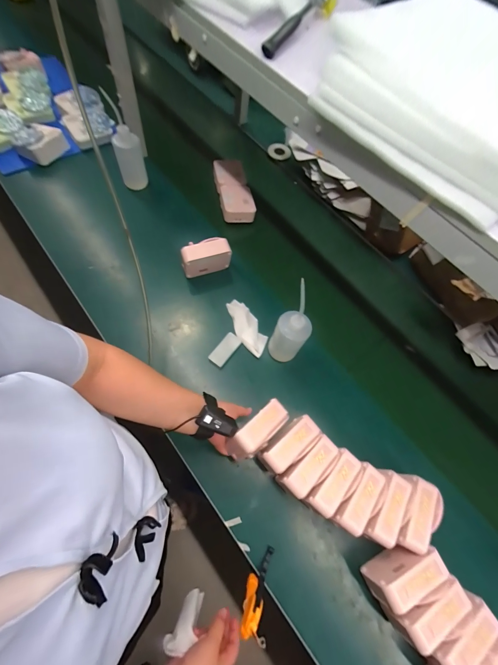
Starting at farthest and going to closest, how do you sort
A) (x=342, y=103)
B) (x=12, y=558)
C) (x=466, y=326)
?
(x=466, y=326)
(x=342, y=103)
(x=12, y=558)

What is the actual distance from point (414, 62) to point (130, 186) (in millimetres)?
748

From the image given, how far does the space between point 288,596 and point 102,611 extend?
44.0 centimetres

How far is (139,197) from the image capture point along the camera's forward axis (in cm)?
88.4

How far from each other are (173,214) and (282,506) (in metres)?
0.842

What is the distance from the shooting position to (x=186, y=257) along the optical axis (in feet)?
2.299

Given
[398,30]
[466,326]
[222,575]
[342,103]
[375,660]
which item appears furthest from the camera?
[222,575]

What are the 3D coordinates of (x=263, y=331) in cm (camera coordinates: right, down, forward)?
(3.8, -0.3, 74.0)

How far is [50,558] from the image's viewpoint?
196 mm

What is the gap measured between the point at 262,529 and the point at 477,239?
2.014 ft

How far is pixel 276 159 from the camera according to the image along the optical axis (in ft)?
3.360

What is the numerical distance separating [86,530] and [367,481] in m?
0.489

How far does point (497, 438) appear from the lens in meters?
0.809

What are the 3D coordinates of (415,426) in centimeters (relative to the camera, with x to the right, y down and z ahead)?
(37.4, 21.2, 63.4)

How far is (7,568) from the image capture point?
0.578ft

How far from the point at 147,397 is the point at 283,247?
0.568 m

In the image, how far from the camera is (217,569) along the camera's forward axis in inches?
40.47

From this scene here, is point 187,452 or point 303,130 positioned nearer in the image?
point 303,130

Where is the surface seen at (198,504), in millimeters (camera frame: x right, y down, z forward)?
(-202, 687, 1127)

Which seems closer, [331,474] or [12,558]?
[12,558]

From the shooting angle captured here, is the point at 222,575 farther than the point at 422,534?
Yes

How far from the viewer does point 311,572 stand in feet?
1.785

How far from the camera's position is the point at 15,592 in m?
0.183
